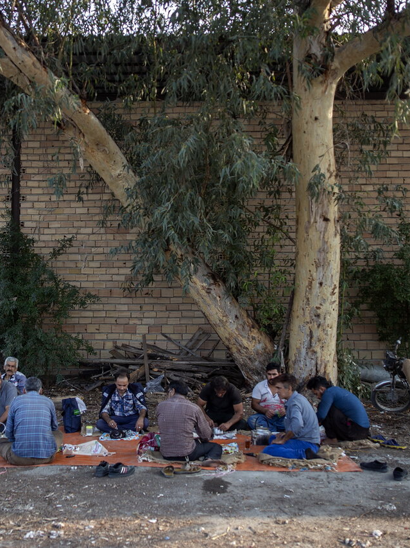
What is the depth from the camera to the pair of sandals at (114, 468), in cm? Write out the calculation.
Edge pixels: (94, 469), (135, 469)
Real size across the view ≈ 38.7 cm
Apparent size = 135 − 94 = 41 px
Focal length ≈ 600 px
Distance from the camera = focal length × real size / apparent size = 600 × 38.7 / 41 = 566.3 cm
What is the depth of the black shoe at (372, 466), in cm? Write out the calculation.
Edge pixels: (360, 463), (387, 467)
Real size across the view ≈ 27.5 cm
Apparent size = √((387 − 360)² + (467 − 463)²) = 27 px
Distance from the camera = focal length × real size / apparent size = 600 × 27.5 / 27 = 611.1 cm
